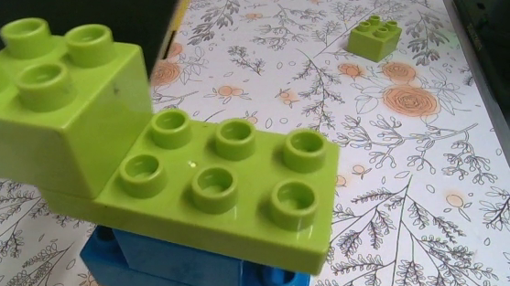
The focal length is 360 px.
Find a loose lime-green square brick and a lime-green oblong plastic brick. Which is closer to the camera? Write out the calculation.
Loose lime-green square brick: at (373, 37), depth ≈ 29.4 cm
Lime-green oblong plastic brick: at (226, 195), depth ≈ 6.3 cm
Compare the depths: 6.3 < 29.4
Answer: lime-green oblong plastic brick
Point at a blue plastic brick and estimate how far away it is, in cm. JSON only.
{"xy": [200, 271], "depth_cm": 8.1}
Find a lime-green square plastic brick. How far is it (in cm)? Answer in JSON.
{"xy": [44, 102], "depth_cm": 5.9}
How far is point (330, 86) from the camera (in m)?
0.281
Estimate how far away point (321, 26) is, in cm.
35.2
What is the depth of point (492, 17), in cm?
30.1
